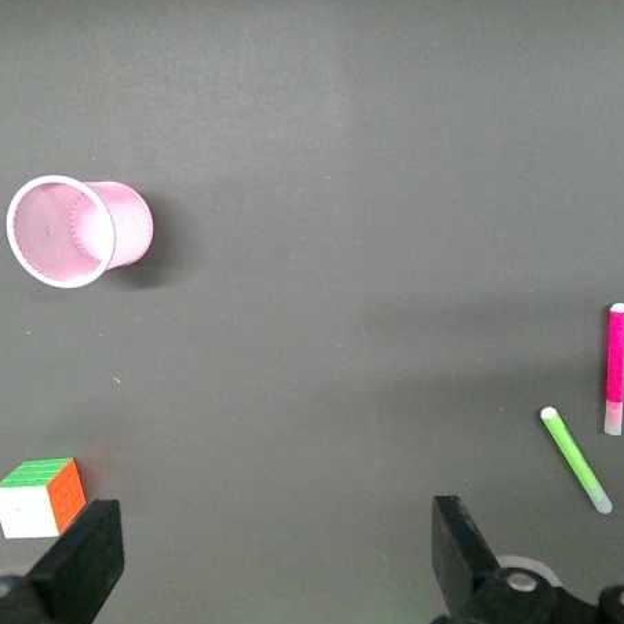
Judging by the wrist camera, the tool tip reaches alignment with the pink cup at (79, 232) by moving up.
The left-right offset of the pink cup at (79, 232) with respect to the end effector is 21.5 cm to the left.
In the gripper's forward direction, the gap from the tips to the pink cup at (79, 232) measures 35.9 cm.
